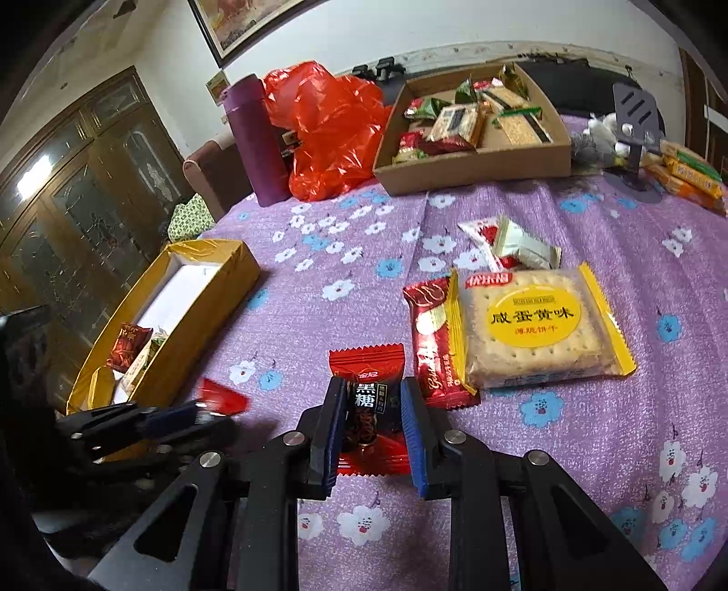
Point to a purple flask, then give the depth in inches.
255,141, 13.2 inches
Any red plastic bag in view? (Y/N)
Y.
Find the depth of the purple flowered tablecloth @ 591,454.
3.5 inches.
